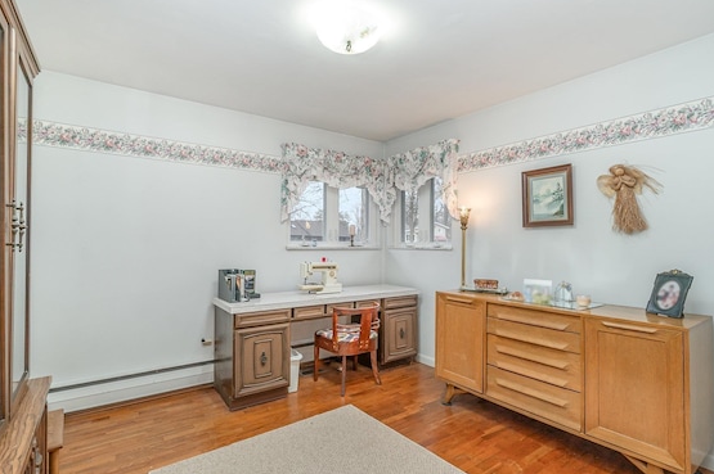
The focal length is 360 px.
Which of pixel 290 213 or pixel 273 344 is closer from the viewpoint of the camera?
pixel 273 344

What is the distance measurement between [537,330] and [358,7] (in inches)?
89.6

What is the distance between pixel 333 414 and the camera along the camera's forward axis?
2763 mm

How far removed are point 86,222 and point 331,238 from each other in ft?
7.37

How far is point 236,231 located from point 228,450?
1.86 m

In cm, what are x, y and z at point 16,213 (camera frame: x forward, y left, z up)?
(134, 129, 9)

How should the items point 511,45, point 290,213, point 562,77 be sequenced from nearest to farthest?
1. point 511,45
2. point 562,77
3. point 290,213

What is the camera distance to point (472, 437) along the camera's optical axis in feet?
8.21

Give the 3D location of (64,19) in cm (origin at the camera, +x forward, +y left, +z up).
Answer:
(202, 166, 123)

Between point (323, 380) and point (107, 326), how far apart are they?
1882 millimetres

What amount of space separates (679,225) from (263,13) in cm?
278

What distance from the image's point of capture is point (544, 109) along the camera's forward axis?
117 inches

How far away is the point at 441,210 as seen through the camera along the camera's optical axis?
12.8 ft

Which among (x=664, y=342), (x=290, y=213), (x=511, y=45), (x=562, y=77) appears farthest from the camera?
(x=290, y=213)

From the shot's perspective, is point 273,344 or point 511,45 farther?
point 273,344

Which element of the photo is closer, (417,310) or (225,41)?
(225,41)

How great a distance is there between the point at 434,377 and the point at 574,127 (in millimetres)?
2485

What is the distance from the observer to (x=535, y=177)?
3020mm

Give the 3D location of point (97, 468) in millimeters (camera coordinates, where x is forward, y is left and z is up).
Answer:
(2063, 1499, -1333)

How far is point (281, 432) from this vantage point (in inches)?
98.2

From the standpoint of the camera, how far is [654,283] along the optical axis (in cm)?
235

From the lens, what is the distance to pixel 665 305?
217 centimetres

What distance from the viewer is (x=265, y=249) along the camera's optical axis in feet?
11.9
